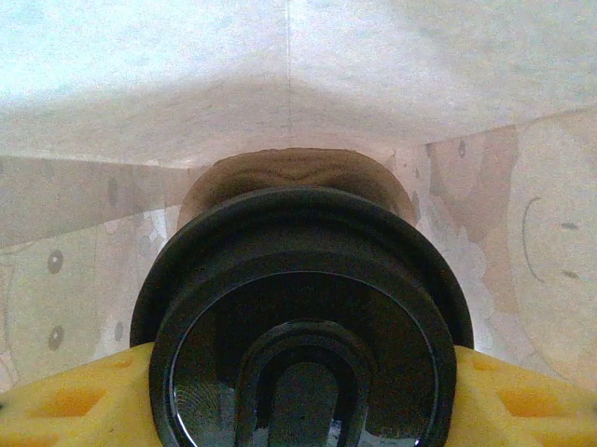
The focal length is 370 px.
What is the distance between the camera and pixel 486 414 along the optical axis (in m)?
0.067

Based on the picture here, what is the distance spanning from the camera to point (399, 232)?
63mm

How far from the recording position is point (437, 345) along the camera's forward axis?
0.074m

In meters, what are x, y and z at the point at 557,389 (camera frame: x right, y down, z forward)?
(0.049, 0.031, 0.070)

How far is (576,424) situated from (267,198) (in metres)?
0.062

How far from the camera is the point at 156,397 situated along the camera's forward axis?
7.5cm

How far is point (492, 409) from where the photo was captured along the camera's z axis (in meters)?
0.066

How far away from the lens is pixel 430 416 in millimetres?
79

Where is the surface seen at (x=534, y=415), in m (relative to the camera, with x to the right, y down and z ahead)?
(0.045, 0.036, 0.070)

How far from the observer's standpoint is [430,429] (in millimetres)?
79

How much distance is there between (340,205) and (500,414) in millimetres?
46

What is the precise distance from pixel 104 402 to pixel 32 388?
1.6 centimetres

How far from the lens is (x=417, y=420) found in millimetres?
78

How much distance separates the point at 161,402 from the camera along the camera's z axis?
2.96 inches

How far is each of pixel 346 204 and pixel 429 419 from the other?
0.053m

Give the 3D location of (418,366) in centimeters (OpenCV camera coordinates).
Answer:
(2.4, 2.8, 7.4)

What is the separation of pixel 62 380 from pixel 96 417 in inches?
0.63
